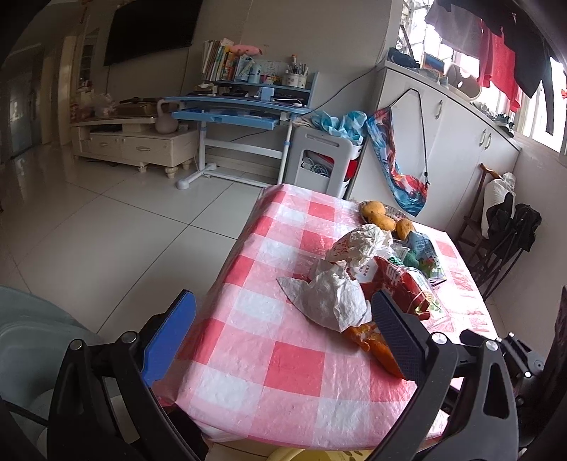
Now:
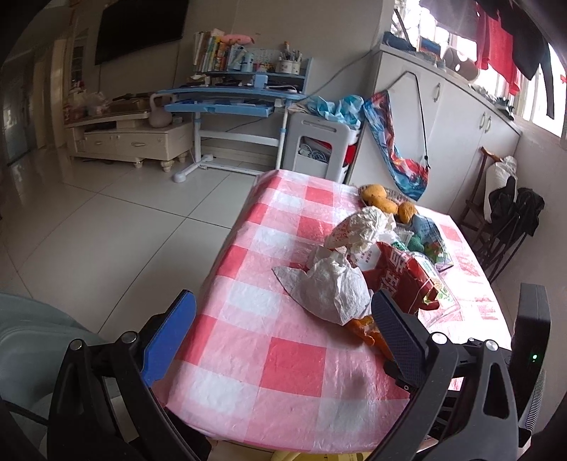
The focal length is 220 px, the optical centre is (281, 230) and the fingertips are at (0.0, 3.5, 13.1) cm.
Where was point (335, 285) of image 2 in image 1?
[335, 296]
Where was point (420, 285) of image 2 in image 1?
[412, 297]
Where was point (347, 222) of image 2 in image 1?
[347, 238]
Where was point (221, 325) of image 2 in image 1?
[229, 328]
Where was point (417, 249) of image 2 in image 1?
[412, 264]
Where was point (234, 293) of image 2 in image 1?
[241, 300]
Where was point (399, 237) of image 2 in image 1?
[395, 252]
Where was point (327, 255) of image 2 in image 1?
[328, 268]
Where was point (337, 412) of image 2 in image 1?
[334, 411]
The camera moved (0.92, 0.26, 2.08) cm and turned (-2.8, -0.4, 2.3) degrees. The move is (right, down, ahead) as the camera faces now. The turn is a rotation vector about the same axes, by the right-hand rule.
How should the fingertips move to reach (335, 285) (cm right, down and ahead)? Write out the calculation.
Match in image 1: (335, 296)
Lens distortion: small
Without the rotation = (335, 296) rotated by (2.8, 0.4, -2.3) degrees = (338, 282)
Parallax in x = 338 - 335 = 3 px, too small to triangulate
Depth: about 21.9 cm
Right of the camera: about 5.6 cm
Down from the camera: about 5.7 cm
Offset = (right, down, depth) - fingertips = (5.6, 5.7, 21.9) - (0.0, 3.5, 13.1) = (5.6, 2.2, 8.8) cm
Between the fingers? no
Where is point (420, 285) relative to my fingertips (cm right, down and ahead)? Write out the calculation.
Match in image 1: (412, 297)
Lens distortion: too large to triangulate
Depth: about 18.8 cm
Right of the camera: about 14.2 cm
Down from the camera: about 5.7 cm
Offset = (right, down, depth) - fingertips = (14.2, 5.7, 18.8) - (0.0, 3.5, 13.1) = (14.2, 2.2, 5.7) cm
Between the fingers? no
